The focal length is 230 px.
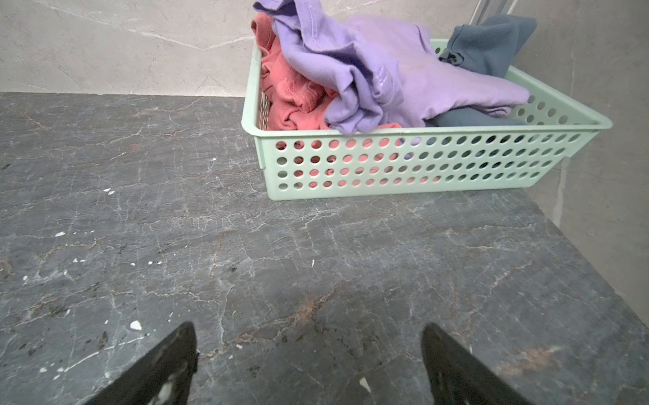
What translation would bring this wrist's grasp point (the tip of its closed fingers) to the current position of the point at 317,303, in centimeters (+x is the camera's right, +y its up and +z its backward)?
(0.7, -2.3, -8.2)

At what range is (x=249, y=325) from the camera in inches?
6.46

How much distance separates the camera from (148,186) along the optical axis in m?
0.247

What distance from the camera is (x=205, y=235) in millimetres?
211

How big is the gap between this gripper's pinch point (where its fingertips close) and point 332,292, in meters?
0.091

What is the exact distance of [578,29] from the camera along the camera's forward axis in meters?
0.263

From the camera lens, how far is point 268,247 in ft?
0.674

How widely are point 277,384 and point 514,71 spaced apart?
41.6 centimetres

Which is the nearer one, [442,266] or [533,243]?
[442,266]

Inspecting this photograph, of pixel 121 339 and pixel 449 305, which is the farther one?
pixel 449 305

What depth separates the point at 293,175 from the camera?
21.2 centimetres

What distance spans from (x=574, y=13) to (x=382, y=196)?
0.305 m

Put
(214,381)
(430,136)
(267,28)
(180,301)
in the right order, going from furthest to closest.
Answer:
(267,28) > (430,136) > (180,301) > (214,381)

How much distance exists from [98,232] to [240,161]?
148 millimetres

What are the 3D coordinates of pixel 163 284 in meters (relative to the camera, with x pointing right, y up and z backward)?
(-0.116, -0.061, -0.180)

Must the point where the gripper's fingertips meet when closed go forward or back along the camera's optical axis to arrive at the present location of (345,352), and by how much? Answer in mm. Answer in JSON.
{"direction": "forward", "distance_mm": 62}

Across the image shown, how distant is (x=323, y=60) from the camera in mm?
154

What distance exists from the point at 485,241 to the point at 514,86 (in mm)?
160

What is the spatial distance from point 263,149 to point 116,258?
151 millimetres

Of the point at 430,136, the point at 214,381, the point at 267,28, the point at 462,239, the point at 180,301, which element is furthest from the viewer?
the point at 267,28

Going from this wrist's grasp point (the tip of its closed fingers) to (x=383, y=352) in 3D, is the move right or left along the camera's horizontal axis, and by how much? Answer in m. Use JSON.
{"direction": "right", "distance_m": 0.051}

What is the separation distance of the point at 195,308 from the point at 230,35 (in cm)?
37.2

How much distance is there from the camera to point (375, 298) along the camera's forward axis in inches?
7.11

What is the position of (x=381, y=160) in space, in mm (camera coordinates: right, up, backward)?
(65, 37, -210)

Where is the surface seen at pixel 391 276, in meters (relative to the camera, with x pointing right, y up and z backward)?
(0.069, -0.059, -0.193)

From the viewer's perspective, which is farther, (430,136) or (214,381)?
(430,136)

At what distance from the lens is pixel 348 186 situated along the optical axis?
0.232 m
